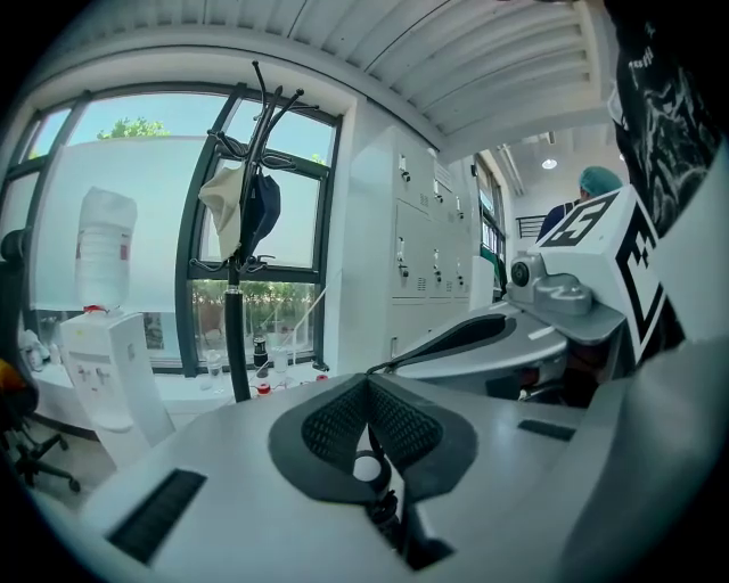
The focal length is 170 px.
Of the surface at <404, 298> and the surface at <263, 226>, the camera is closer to the surface at <263, 226>.
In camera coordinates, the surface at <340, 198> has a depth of 1100mm.
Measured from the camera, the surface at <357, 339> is 862mm away.
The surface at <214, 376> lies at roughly 734mm from the camera.
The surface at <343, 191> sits 1062mm from the camera.
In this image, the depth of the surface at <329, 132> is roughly 1199mm.
